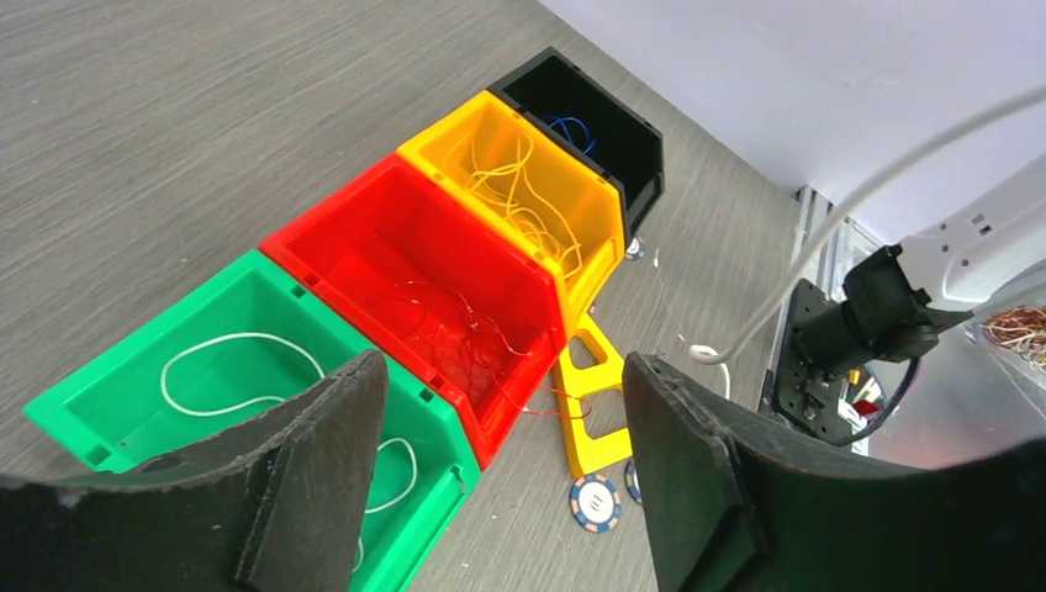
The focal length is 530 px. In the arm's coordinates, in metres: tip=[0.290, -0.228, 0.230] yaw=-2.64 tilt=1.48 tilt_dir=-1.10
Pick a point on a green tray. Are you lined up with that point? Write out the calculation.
Green tray: at (102, 412)
Spot straight below the gripper: (379, 520)
Offset right in the image ≈ -0.140 m
Offset up in the image ≈ 0.025 m
Image right, in the arm's axes = (cos(yaw), sin(yaw)) = (cos(-2.64), sin(-2.64)) = (-0.877, -0.481)
Image up, in the arm's axes = (-sin(yaw), cos(yaw)) = (0.481, -0.877)
Move = offset right × image right + offset up × image up = -0.140 × (-0.877, -0.481) + 0.025 × (0.481, -0.877) = (0.135, 0.045) m
New position = tip + move = (0.290, -0.228) + (0.135, 0.045) = (0.425, -0.183) m
Length of the move = √(0.135² + 0.045²) = 0.142 m
Lined up (within 0.02 m)? 0.142 ≥ 0.02, so no
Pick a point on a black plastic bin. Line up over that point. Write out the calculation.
Black plastic bin: at (547, 89)
Spot straight below the gripper: (379, 520)
Offset right in the image ≈ 0.096 m
Offset up in the image ≈ 0.406 m
Image right, in the arm's axes = (cos(yaw), sin(yaw)) = (cos(-2.64), sin(-2.64)) = (-0.877, -0.481)
Image up, in the arm's axes = (-sin(yaw), cos(yaw)) = (0.481, -0.877)
Move = offset right × image right + offset up × image up = 0.096 × (-0.877, -0.481) + 0.406 × (0.481, -0.877) = (0.111, -0.402) m
New position = tip + move = (0.290, -0.228) + (0.111, -0.402) = (0.401, -0.630) m
Length of the move = √(0.111² + (-0.402)²) = 0.417 m
Already lined up (within 0.02 m)? 0.417 ≥ 0.02, so no
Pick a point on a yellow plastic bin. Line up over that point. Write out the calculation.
Yellow plastic bin: at (495, 163)
Spot straight below the gripper: (379, 520)
Offset right in the image ≈ 0.052 m
Offset up in the image ≈ 0.296 m
Image right, in the arm's axes = (cos(yaw), sin(yaw)) = (cos(-2.64), sin(-2.64)) = (-0.877, -0.481)
Image up, in the arm's axes = (-sin(yaw), cos(yaw)) = (0.481, -0.877)
Move = offset right × image right + offset up × image up = 0.052 × (-0.877, -0.481) + 0.296 × (0.481, -0.877) = (0.097, -0.285) m
New position = tip + move = (0.290, -0.228) + (0.097, -0.285) = (0.387, -0.513) m
Length of the move = √(0.097² + (-0.285)²) = 0.301 m
Already lined up (within 0.02 m)? 0.301 ≥ 0.02, so no
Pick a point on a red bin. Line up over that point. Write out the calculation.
Red bin: at (390, 252)
Spot straight below the gripper: (379, 520)
Offset right in the image ≈ -0.022 m (as if seen from straight overhead; perspective puts the point's pixel right of the landing spot)
Offset up in the image ≈ 0.192 m
Image right, in the arm's axes = (cos(yaw), sin(yaw)) = (cos(-2.64), sin(-2.64)) = (-0.877, -0.481)
Image up, in the arm's axes = (-sin(yaw), cos(yaw)) = (0.481, -0.877)
Move = offset right × image right + offset up × image up = -0.022 × (-0.877, -0.481) + 0.192 × (0.481, -0.877) = (0.112, -0.158) m
New position = tip + move = (0.290, -0.228) + (0.112, -0.158) = (0.402, -0.386) m
Length of the move = √(0.112² + (-0.158)²) = 0.194 m
Already lined up (within 0.02 m)? 0.194 ≥ 0.02, so no
